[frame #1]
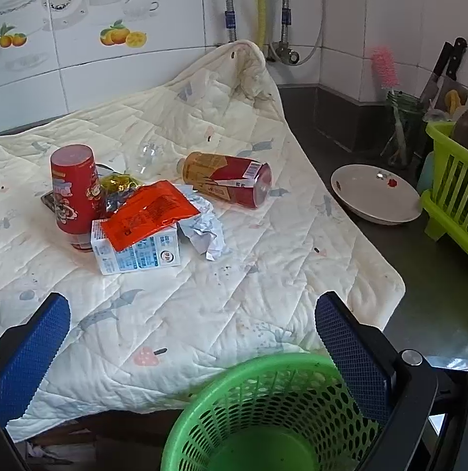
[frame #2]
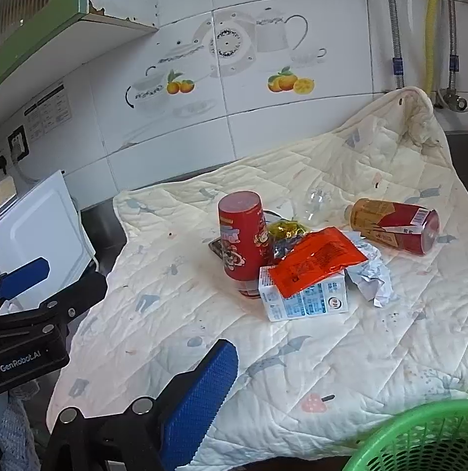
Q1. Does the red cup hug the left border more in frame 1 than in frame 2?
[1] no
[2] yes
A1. 2

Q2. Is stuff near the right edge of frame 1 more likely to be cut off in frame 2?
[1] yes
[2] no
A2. 1

